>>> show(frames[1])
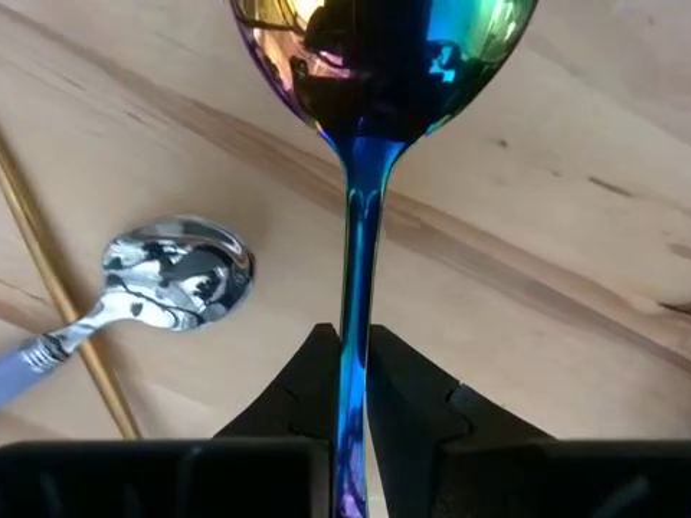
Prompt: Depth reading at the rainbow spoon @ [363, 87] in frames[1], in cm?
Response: The camera is 7.5 centimetres from the rainbow spoon @ [363, 87] in frames[1].

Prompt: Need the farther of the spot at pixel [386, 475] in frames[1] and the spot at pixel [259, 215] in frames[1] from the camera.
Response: The spot at pixel [259, 215] in frames[1] is the more distant one.

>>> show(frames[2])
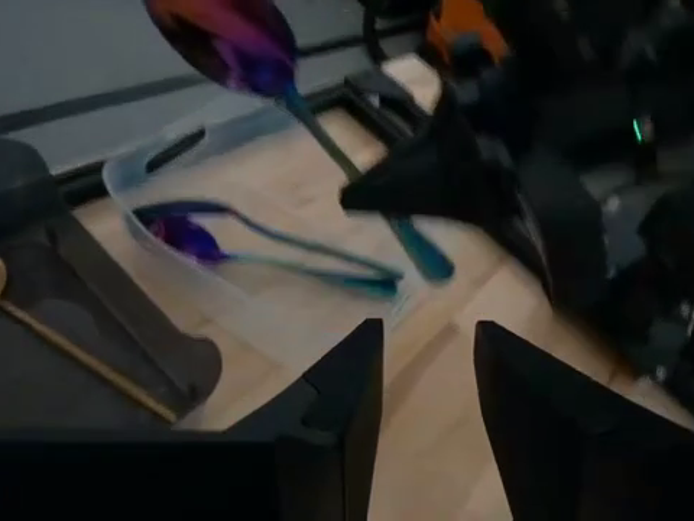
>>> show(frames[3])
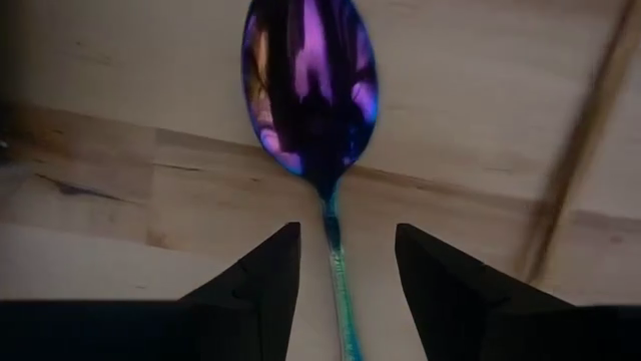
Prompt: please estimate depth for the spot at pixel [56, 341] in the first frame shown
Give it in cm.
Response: Depth: 13.7 centimetres.

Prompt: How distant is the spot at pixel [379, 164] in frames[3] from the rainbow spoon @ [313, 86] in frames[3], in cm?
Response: Approximately 3.9 centimetres.

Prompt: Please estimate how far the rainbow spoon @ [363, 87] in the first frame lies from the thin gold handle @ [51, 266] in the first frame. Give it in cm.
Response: Approximately 11.1 centimetres.

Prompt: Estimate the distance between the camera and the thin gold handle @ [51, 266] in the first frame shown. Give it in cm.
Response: The depth is 13.2 centimetres.

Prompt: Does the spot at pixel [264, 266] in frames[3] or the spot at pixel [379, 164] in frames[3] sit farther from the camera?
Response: The spot at pixel [379, 164] in frames[3] is deeper.

